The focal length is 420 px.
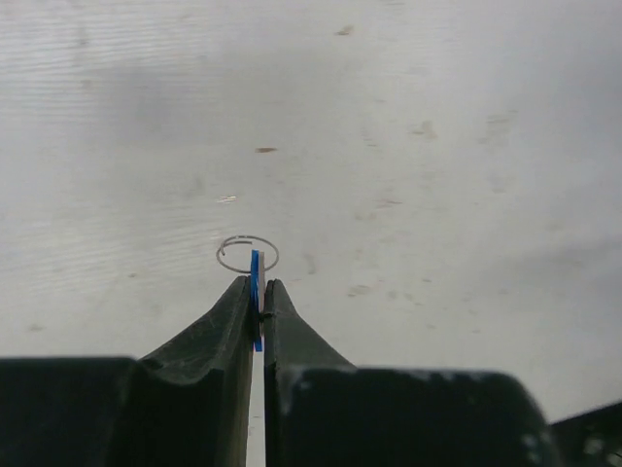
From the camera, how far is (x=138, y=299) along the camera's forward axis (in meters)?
0.282

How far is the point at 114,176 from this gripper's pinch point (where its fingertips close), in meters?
0.156

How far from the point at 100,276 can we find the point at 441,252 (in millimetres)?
270

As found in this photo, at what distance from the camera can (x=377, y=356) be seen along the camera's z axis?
14.97 inches

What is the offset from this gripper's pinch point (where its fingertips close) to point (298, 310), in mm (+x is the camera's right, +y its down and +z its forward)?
(8, 42, 185)

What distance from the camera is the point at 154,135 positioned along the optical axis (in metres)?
0.253

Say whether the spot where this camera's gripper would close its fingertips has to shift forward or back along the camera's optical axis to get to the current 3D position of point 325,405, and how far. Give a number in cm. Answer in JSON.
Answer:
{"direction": "back", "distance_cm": 11.7}

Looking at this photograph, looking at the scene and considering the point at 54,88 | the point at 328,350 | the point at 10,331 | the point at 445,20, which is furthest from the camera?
the point at 445,20

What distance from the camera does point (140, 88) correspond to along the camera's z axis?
0.793 feet

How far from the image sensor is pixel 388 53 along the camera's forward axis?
0.293 m

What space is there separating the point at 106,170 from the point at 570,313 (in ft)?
1.529

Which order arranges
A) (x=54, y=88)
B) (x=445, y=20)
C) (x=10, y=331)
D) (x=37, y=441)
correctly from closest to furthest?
(x=37, y=441) → (x=54, y=88) → (x=10, y=331) → (x=445, y=20)

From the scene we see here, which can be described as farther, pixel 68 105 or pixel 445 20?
pixel 445 20

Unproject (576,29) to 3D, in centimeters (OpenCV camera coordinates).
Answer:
(20.6, -15.9, 34.5)

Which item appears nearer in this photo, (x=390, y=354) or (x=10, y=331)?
(x=10, y=331)

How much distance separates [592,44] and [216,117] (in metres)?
0.309

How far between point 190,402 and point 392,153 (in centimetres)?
29.5

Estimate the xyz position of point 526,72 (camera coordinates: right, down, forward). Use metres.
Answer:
(0.166, -0.125, 0.341)

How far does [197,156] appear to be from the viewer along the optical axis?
267 millimetres

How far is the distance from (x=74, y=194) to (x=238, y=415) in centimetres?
21.3

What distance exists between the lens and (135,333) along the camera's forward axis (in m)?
0.289

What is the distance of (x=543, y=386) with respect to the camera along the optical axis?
0.486 meters

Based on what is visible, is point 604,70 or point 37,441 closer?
point 37,441

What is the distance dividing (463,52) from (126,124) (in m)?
0.240

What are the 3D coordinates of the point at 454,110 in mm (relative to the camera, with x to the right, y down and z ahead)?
(107, -93, 328)

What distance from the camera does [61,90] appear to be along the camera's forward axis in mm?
227

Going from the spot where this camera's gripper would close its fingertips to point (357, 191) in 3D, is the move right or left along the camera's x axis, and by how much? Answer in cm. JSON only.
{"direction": "right", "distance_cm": 5.1}
